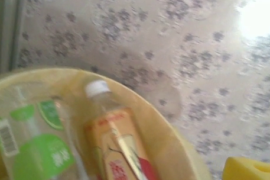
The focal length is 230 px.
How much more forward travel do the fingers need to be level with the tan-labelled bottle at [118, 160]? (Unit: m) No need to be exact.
0.12 m.
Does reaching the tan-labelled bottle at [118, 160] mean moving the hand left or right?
Right.
